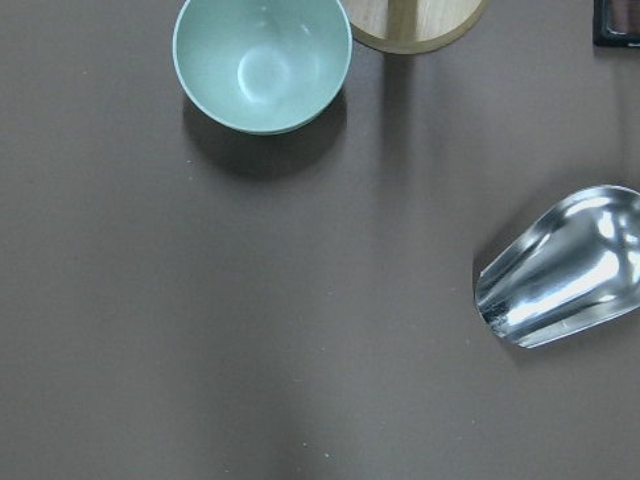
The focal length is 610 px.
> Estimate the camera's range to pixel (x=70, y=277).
roughly 501 mm
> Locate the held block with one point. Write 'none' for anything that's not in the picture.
none
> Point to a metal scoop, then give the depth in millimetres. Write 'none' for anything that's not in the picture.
(x=579, y=265), 460 mm
